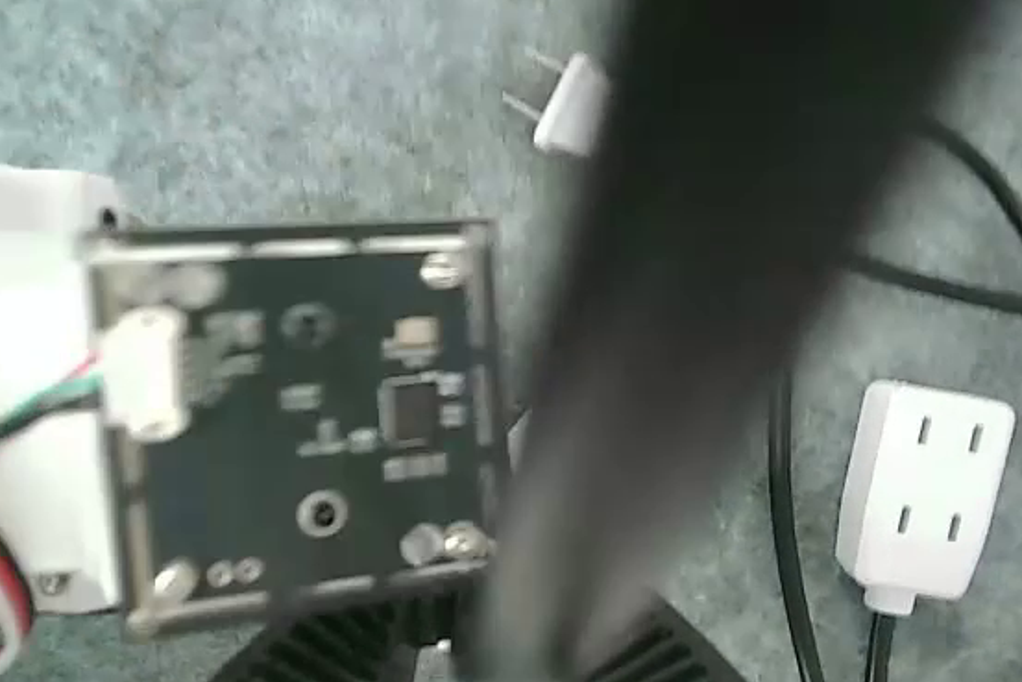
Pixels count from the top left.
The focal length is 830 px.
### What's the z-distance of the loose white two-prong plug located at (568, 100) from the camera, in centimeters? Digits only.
20.1

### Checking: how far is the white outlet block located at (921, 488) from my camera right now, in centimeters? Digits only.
19.6

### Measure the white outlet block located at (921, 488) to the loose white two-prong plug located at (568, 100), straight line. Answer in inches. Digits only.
4.9

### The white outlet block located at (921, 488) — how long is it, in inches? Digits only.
2.2

